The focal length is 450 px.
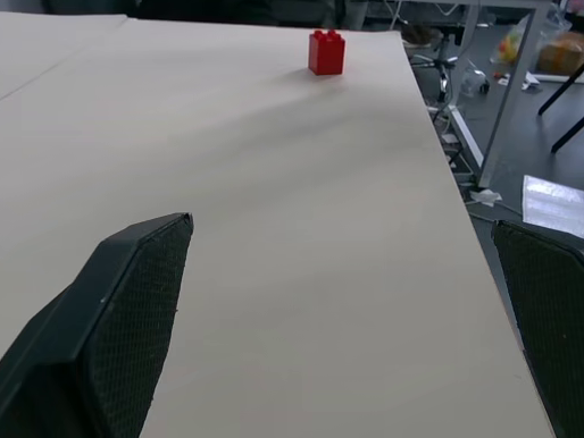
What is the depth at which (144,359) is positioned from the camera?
0.075 metres

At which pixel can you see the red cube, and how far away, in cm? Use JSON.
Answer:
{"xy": [326, 51], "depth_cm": 49.6}

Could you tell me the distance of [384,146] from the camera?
364 mm

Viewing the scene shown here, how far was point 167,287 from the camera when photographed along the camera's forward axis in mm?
86

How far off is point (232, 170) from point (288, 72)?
23.5cm

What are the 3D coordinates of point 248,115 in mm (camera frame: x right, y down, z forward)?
(-41, -99, 418)

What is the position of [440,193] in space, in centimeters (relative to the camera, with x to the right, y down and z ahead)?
(10.6, -1.8, 30.9)

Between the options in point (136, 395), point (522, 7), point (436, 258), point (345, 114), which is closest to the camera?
point (136, 395)

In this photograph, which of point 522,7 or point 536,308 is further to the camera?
point 522,7

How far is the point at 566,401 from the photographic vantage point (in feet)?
0.231

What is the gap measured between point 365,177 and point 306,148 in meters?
0.063

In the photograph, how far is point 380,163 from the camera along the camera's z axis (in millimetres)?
342

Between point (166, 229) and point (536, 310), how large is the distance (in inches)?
2.89

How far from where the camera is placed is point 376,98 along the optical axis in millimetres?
450

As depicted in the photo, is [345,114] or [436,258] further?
[345,114]

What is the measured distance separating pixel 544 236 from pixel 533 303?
1.3cm

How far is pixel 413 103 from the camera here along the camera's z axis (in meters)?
0.439

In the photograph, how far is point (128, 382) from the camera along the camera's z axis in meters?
0.069
